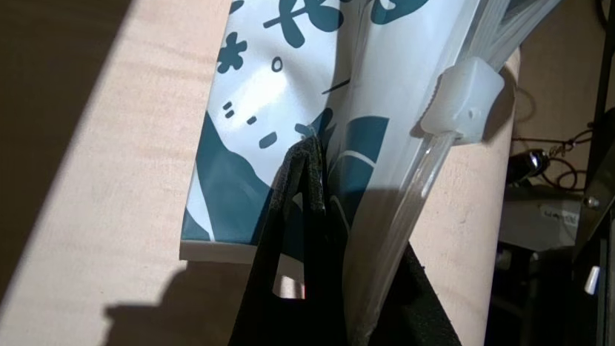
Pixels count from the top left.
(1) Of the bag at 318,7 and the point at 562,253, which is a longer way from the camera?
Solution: the point at 562,253
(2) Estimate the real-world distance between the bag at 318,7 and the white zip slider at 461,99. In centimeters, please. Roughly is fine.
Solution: approximately 7 cm
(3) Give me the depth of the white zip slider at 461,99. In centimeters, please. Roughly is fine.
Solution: approximately 7 cm
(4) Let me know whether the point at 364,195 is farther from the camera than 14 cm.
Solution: no
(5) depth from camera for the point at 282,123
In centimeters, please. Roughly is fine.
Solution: approximately 13 cm
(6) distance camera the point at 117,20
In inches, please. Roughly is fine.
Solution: approximately 9 in
